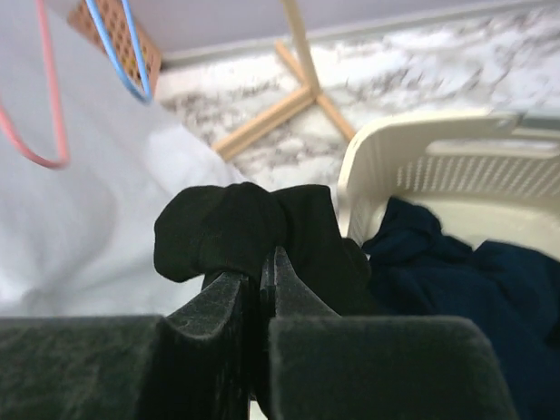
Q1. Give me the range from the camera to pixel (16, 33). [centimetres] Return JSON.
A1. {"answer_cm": 36.2}

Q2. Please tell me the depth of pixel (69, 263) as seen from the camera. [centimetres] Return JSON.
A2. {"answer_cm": 44.6}

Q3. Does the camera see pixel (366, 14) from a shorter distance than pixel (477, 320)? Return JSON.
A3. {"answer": false}

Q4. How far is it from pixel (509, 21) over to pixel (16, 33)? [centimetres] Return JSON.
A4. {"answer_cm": 65.6}

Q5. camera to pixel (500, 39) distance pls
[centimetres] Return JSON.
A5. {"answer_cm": 53.6}

